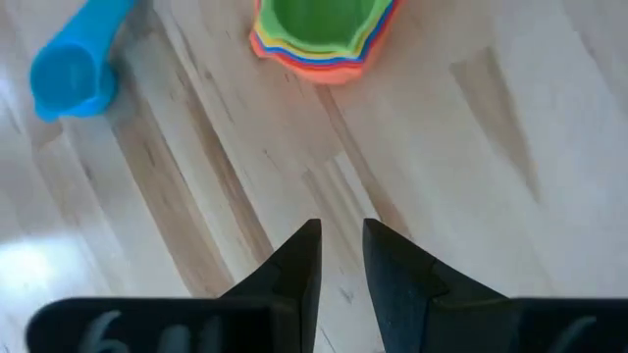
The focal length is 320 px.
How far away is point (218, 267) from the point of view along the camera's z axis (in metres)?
0.270

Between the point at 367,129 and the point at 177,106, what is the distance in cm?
16.2

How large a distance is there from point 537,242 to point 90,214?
372 mm

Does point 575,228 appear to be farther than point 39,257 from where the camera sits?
No

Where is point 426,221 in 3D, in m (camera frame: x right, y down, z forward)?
(0.083, 0.031, 0.238)

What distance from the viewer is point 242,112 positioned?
25.9 centimetres

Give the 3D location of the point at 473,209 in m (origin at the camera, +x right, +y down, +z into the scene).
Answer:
(0.115, 0.022, 0.231)

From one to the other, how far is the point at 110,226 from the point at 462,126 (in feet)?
1.018

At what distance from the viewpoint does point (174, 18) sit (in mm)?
266

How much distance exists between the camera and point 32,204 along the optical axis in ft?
0.988

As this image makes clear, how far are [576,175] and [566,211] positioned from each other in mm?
26

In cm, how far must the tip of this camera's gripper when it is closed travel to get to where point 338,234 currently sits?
14.3

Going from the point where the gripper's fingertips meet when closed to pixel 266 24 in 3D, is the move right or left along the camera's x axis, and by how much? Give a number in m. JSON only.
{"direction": "left", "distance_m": 0.039}

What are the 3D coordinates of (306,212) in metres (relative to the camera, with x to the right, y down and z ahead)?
(-0.007, 0.026, 0.254)

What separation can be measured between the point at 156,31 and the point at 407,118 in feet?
0.731

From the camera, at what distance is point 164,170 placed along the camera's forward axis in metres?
0.275

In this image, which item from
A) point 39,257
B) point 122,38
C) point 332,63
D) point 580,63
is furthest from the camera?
point 39,257

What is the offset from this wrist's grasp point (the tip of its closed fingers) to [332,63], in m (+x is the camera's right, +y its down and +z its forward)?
(-0.001, -0.087, 0.077)

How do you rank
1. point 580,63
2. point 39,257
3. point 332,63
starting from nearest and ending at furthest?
1. point 332,63
2. point 580,63
3. point 39,257

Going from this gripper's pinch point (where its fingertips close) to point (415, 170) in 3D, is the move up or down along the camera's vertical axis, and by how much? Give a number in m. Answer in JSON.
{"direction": "up", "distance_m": 0.026}

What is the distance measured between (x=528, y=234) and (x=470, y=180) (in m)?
0.055

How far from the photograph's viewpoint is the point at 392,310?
7.8 cm

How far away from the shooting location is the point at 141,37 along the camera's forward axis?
10.73 inches

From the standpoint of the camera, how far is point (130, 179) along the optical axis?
281mm

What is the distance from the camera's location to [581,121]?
216 millimetres

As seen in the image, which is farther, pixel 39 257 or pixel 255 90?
pixel 39 257

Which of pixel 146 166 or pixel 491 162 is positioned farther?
pixel 146 166
